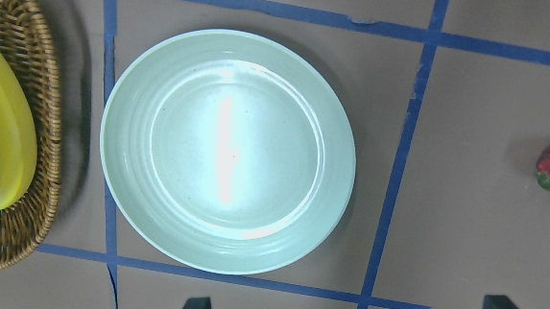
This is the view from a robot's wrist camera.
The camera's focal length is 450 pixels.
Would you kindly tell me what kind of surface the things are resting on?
A grey surface with a blue grid

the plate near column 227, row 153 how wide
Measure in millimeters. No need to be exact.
198 mm

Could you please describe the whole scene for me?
A pale, light green round plate sits empty near the middle of a grey surface crossed by blue lines. On the left, a brown woven basket holding something smooth and yellow-green is partly in view. A small red object is partly visible at the right edge.

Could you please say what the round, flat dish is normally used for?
Serving or eating food

